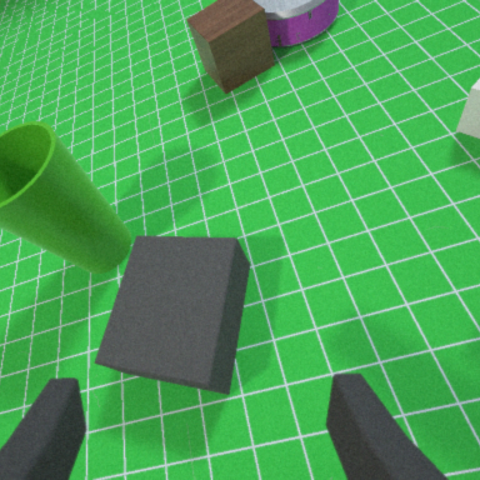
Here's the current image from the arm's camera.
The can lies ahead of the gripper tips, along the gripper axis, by 28.4 cm.
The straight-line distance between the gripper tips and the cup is 15.0 cm.
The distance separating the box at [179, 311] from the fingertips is 9.7 cm.
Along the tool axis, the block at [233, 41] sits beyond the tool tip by 26.4 cm.
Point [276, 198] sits 18.4 cm from the gripper's fingertips.
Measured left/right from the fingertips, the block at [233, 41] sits 2.6 cm right.
